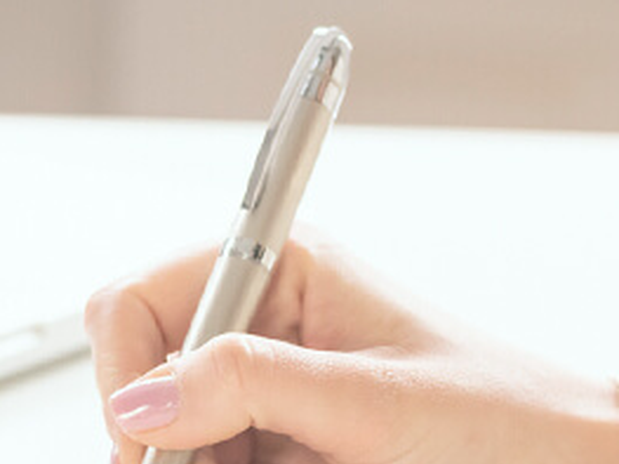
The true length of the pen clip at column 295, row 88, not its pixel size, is 1.8 inches.
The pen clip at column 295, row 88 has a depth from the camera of 24.5 inches.
